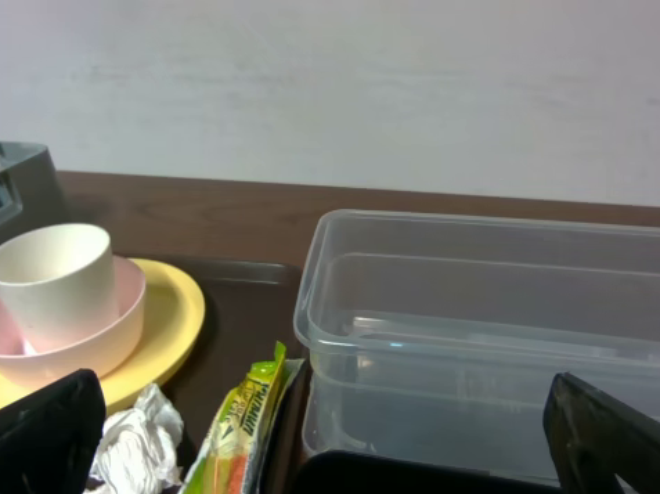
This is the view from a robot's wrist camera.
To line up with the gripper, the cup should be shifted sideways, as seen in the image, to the right.
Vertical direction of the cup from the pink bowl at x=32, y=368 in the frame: up
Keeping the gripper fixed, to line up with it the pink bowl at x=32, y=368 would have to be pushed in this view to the right.
